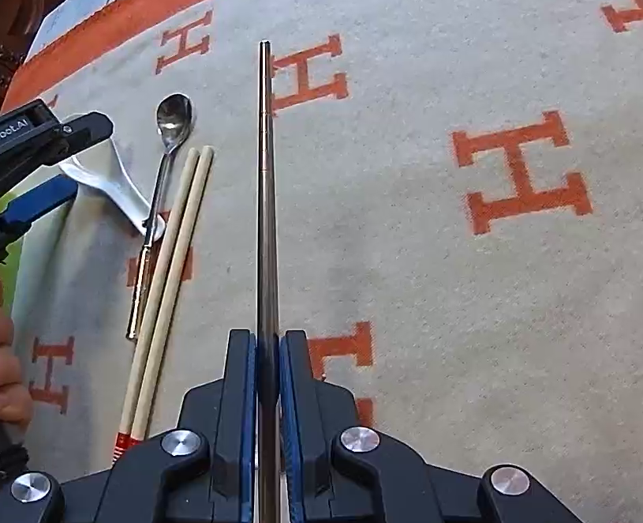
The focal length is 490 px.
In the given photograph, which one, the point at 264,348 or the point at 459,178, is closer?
the point at 264,348

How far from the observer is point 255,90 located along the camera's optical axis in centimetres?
24.7

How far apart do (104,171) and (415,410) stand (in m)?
0.23

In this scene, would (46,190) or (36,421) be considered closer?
(36,421)

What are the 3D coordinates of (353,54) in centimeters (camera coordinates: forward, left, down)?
(22.5, -1.8, -10.2)

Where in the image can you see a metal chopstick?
(266, 177)

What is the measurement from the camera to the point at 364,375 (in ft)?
0.57

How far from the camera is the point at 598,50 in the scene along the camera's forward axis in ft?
0.55

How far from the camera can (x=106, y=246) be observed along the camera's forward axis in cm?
26.2

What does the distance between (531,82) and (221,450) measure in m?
0.18

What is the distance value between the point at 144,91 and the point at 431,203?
0.716 feet

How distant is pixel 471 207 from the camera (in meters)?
0.18

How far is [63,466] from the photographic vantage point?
0.23 m

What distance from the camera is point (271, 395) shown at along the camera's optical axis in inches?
4.48

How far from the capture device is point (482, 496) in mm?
68

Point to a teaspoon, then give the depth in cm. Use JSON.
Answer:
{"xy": [173, 129], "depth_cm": 26.1}

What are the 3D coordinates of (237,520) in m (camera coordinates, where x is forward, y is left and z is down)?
(0.066, 0.012, 0.040)

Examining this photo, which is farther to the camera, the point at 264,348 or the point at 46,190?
the point at 46,190

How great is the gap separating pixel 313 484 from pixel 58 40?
505mm
